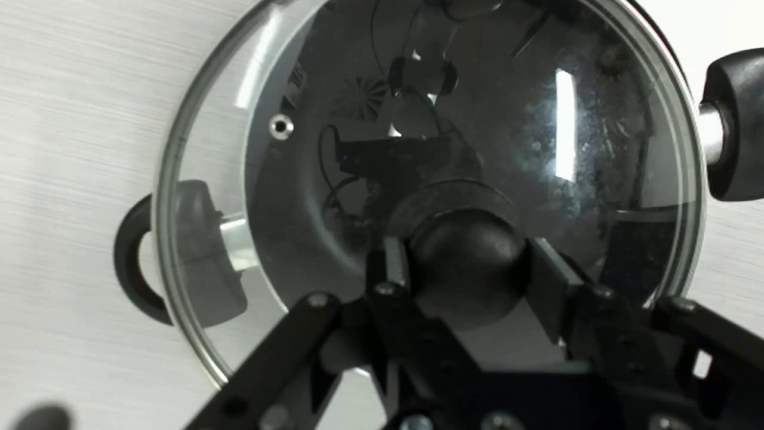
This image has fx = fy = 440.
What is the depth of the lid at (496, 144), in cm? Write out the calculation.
True span: about 24.8 cm
Edge pixels: (155, 208), (694, 108)
Span in the image = sqrt((694 - 155)^2 + (208 - 108)^2) = 548 px
Depth = focal length * true span / span in the image = 440 * 24.8 / 548 = 19.9 cm
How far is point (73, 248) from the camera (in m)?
0.35
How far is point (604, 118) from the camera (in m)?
0.20
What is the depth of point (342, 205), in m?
0.20
